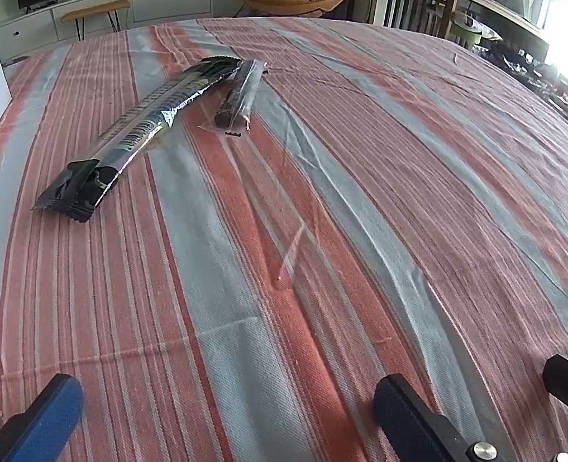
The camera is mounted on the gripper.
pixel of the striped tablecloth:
<334, 239>
